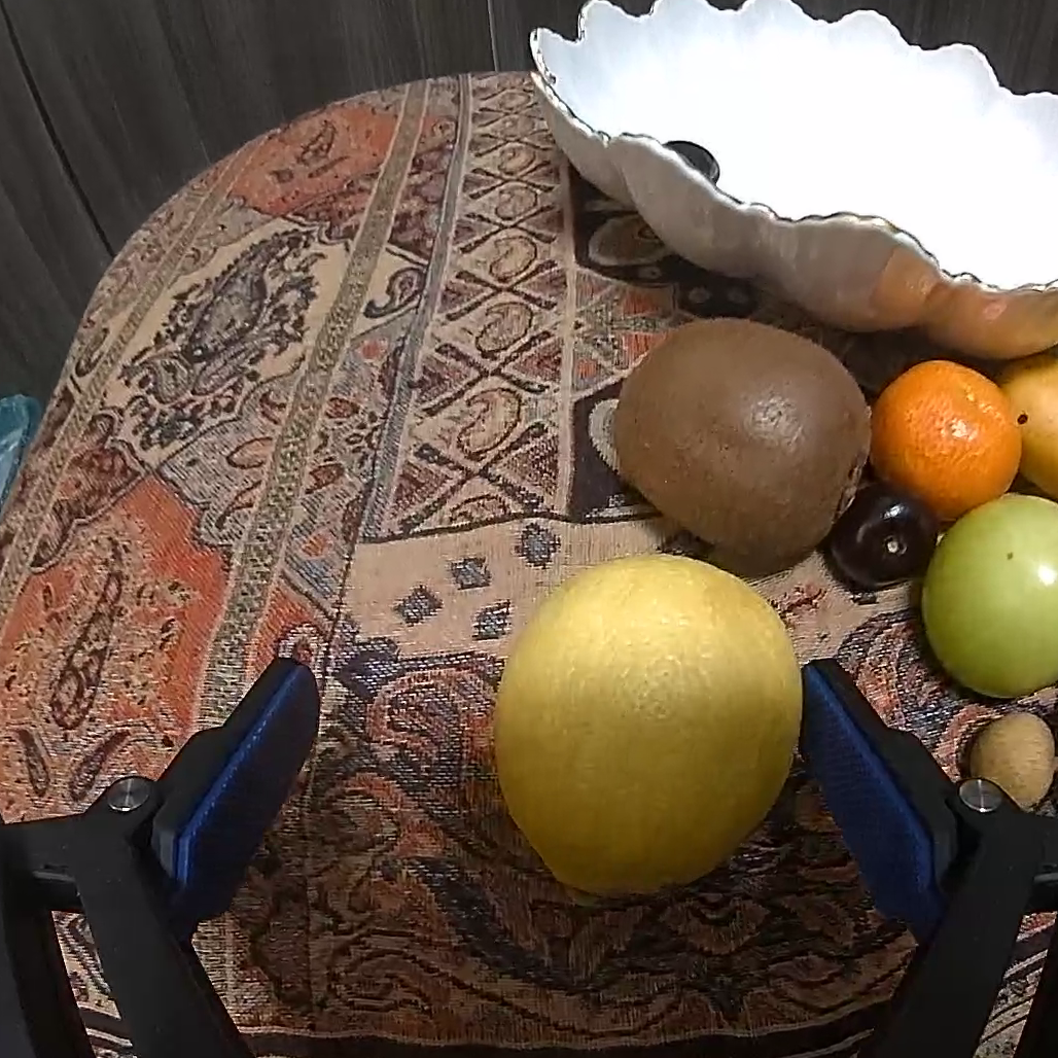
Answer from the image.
<question>Suppose the gripper picks items starting from the bottom of the frame and working up. Which of the dark plum or the yellow lemon does it pick first?</question>
<answer>The yellow lemon</answer>
<question>If the dark plum were shoved to the left across the picture, would it head toward the middle or the edge?</question>
<answer>The middle</answer>
<question>To find the small tan fruit at (1012, 756) in the image after spotting the yellow lemon, should I look right or left?</question>
<answer>Right</answer>
<question>Measuring how far the green apple is from the brown kiwi, with the tape's end hooked on the green apple, which way does the tape run across the photo: left or right?</question>
<answer>Left</answer>
<question>Tap the green apple on its side farthest from the yellow lemon. Does it scoot right or left as the camera sees it?</question>
<answer>Left</answer>
<question>If the items were listed from top to bottom as they appear in the image, would the yellow lemon come after the green apple?</question>
<answer>Yes</answer>
